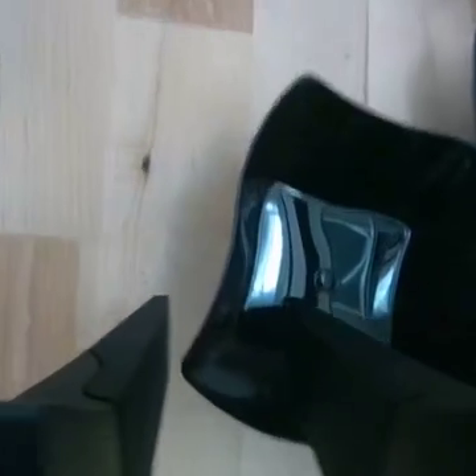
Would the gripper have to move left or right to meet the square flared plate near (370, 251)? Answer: right
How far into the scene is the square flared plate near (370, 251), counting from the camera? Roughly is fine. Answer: 5 inches
